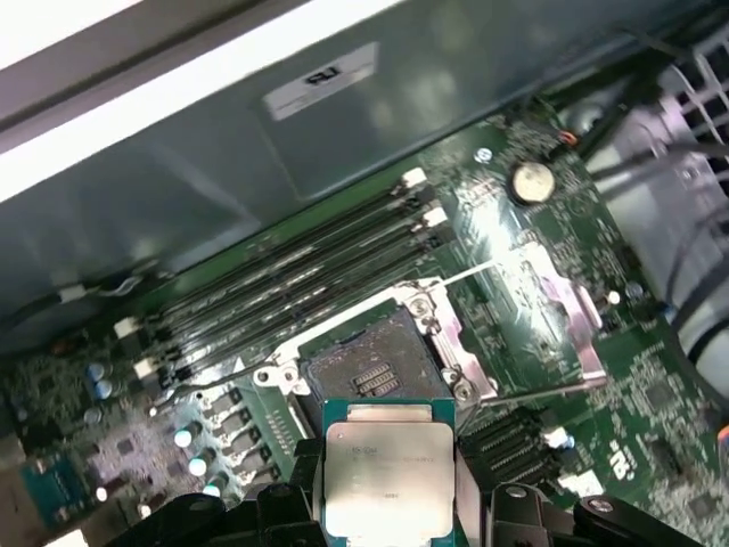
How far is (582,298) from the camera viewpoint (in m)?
0.181

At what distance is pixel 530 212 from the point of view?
0.225 meters

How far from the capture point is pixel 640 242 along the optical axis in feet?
0.784

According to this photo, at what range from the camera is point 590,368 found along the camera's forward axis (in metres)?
0.174

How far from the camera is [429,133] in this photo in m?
0.216

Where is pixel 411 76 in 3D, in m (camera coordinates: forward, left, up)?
(0.139, -0.015, 0.062)

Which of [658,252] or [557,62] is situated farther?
[658,252]

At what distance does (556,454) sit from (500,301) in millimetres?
74

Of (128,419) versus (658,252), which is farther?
(658,252)

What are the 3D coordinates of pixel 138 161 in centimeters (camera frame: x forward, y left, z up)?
(10.6, 5.3, 2.8)

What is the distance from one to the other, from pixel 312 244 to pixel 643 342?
0.171 meters

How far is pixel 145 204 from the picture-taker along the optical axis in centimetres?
13.3

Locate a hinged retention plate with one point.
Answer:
(557, 309)

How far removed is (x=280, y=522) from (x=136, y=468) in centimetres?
15.1

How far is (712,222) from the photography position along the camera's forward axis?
0.789ft

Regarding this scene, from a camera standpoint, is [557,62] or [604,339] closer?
[557,62]

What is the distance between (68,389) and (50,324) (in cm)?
4.2

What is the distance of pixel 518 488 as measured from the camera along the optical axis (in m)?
0.111
